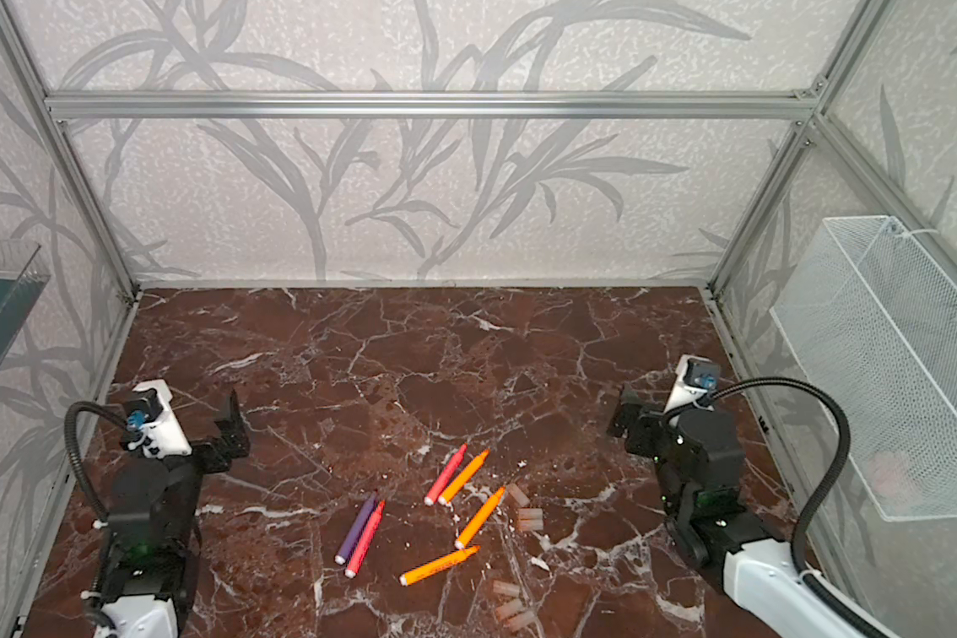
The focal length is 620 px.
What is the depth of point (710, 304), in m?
1.243
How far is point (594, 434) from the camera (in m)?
1.027
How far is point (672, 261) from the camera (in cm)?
125.5
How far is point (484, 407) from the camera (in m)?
1.060
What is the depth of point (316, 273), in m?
1.268
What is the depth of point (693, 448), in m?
0.638
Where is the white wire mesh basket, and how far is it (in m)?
(919, 425), 0.785 m
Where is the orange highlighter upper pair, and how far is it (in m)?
(446, 496), 0.944 m
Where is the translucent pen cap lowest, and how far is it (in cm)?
(512, 609), 84.1 cm
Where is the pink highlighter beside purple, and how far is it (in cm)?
(375, 521), 91.5 cm
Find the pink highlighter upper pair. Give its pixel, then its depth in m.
(462, 450), 0.999 m
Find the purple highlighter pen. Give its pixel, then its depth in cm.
(365, 508), 92.9 cm
